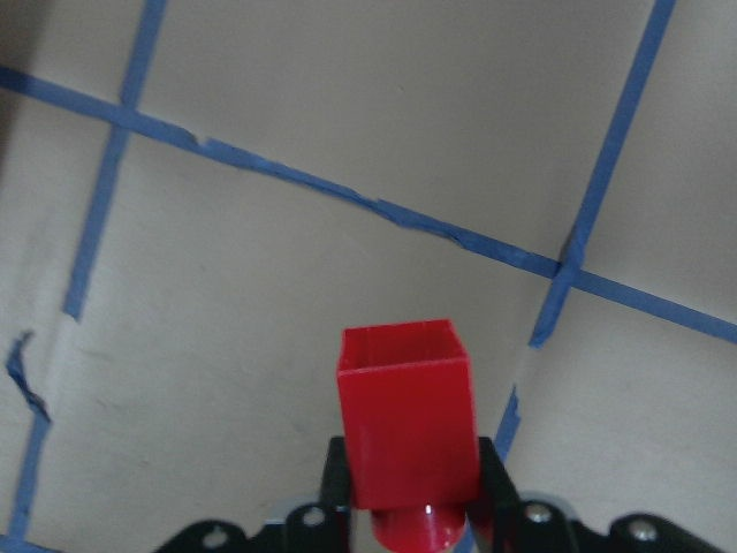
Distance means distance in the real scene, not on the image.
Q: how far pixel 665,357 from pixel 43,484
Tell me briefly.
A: The straight-line distance between pixel 665,357 and pixel 43,484 is 34cm.
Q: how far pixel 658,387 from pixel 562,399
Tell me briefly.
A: The straight-line distance between pixel 658,387 and pixel 562,399 is 5cm.
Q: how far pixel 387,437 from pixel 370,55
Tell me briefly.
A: The straight-line distance between pixel 387,437 and pixel 370,55 is 20cm.
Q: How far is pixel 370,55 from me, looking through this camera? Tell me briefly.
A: In this image, the depth of pixel 370,55 is roughly 26cm.
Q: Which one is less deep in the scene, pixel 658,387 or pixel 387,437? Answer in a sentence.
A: Comparing pixel 658,387 and pixel 387,437, the smaller distance from the camera belongs to pixel 387,437.
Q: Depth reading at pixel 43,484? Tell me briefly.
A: Pixel 43,484 appears at a camera distance of 29cm.
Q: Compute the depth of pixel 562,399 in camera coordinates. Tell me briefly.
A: The distance from the camera to pixel 562,399 is 29cm.
